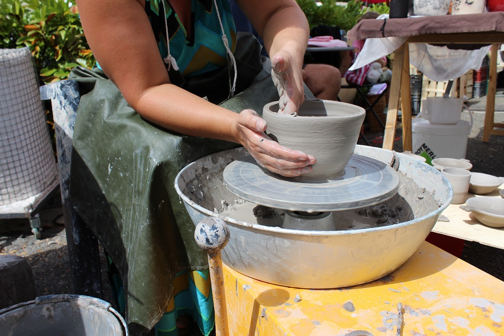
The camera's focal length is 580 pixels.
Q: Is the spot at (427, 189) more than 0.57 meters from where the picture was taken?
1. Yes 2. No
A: 1. Yes
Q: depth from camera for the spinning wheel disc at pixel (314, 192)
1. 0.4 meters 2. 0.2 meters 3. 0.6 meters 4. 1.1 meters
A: 4. 1.1 meters
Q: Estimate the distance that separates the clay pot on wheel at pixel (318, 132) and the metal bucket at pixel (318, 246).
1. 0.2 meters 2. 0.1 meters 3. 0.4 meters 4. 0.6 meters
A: 1. 0.2 meters
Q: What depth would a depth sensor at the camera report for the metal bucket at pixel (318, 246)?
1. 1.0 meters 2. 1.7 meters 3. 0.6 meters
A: 1. 1.0 meters
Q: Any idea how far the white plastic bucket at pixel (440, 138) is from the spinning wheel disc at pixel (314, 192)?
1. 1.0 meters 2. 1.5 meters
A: 2. 1.5 meters
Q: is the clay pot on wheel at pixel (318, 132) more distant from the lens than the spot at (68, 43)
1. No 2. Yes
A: 1. No
